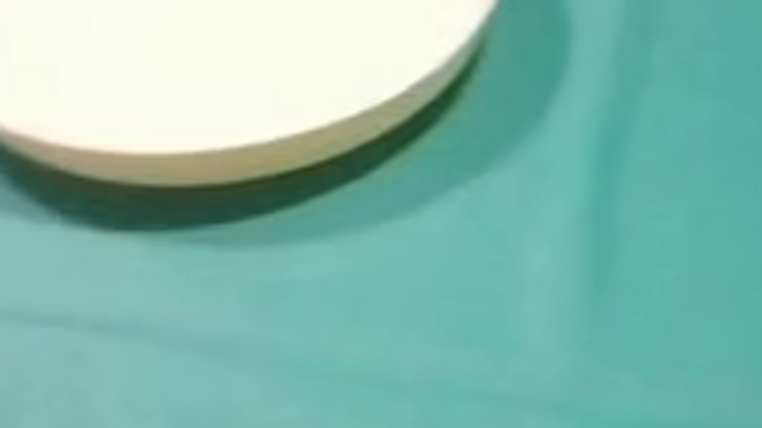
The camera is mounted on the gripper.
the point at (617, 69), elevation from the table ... 0.0 centimeters.
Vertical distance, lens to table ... 30.7 centimeters.
